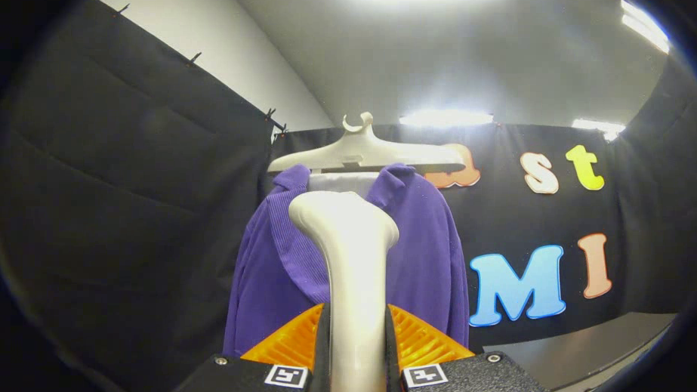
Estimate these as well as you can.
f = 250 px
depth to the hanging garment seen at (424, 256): 302 millimeters
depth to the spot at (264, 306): 328 millimeters
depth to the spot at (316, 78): 2527 millimeters
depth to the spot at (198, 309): 676 millimeters
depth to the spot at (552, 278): 606 millimeters
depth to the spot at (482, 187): 901 millimeters
